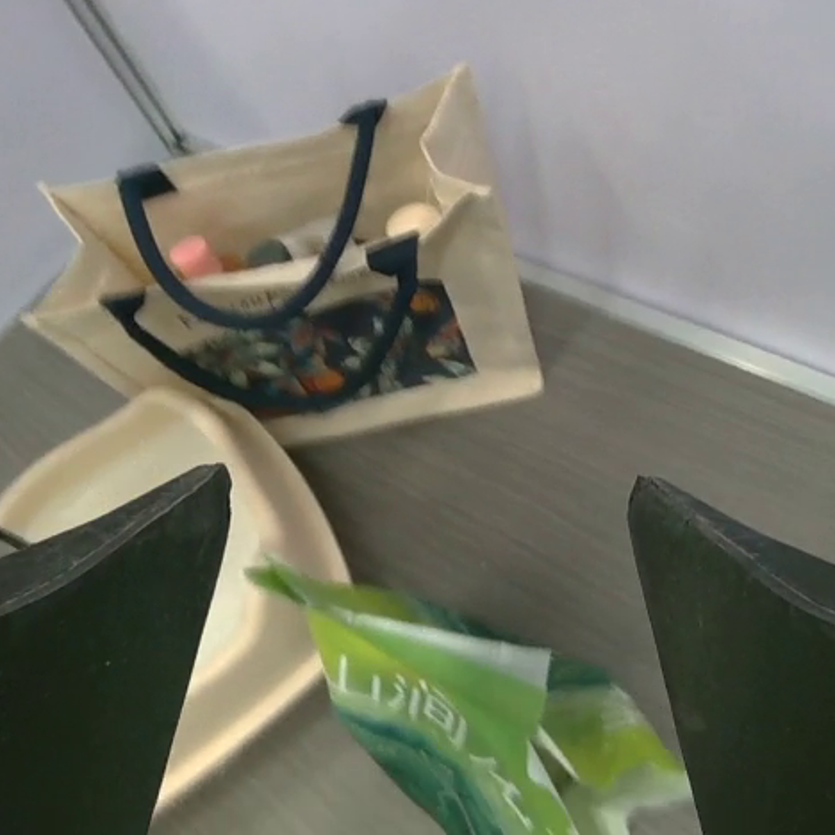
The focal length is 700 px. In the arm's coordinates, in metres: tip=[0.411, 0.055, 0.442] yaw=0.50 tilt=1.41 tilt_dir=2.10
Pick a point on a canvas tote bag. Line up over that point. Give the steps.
Canvas tote bag: at (388, 330)
Where the gripper would land: (495, 633)
Error right in the image ≈ -0.079 m
Error up in the image ≈ 0.232 m
Image right, in the arm's axes = (cos(yaw), sin(yaw)) = (cos(0.50), sin(0.50)) = (0.878, 0.479)
Image up, in the arm's axes = (-sin(yaw), cos(yaw)) = (-0.479, 0.878)
Move = error right · image right + error up · image up = -0.079 · (0.878, 0.479) + 0.232 · (-0.479, 0.878) = (-0.180, 0.166) m
New position = tip + move = (0.411, 0.055) + (-0.180, 0.166) = (0.231, 0.221) m
Length of the move = √((-0.180)² + 0.166²) = 0.245 m
Lined up before the move (within 0.02 m)? 0.245 ≥ 0.02, so no
